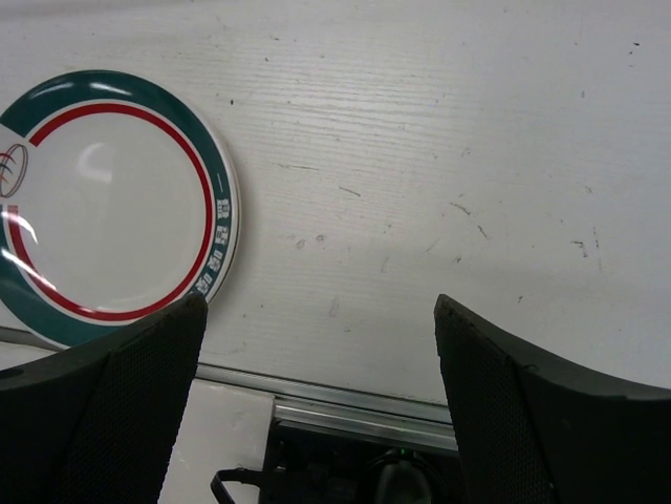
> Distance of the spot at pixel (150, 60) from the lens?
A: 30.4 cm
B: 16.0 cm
A
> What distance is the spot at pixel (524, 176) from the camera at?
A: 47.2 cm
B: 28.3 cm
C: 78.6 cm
B
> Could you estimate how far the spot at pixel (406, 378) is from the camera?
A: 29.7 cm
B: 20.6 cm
A
